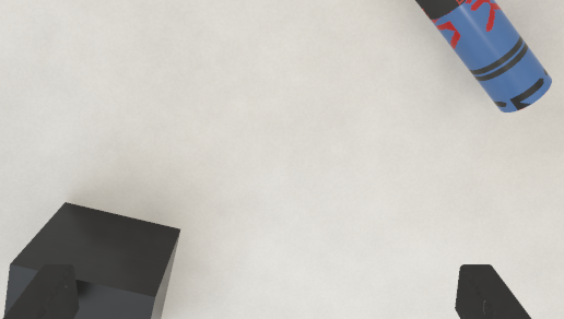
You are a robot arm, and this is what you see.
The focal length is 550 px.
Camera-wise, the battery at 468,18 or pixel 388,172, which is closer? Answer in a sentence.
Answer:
The battery at 468,18 is nearer.
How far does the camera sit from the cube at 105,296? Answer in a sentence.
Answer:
The camera is 13.1 centimeters from the cube at 105,296.
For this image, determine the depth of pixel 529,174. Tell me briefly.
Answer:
Roughly 15.8 centimeters from the viewpoint.
